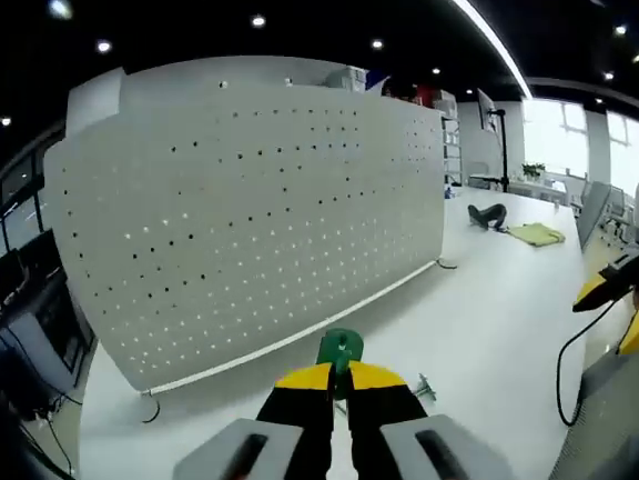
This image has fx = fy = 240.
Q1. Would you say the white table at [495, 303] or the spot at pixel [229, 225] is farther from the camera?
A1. The white table at [495, 303] is deeper.

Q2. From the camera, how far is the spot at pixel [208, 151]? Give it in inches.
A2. 9.2 inches.

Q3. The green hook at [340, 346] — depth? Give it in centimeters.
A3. About 11.9 centimeters from the camera.

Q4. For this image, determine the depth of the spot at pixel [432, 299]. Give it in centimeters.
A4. The spot at pixel [432, 299] sits about 40.3 centimeters away.

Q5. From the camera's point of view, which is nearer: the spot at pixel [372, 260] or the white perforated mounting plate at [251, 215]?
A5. The white perforated mounting plate at [251, 215] is nearer.

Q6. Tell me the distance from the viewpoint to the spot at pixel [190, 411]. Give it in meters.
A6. About 0.219 meters from the camera.

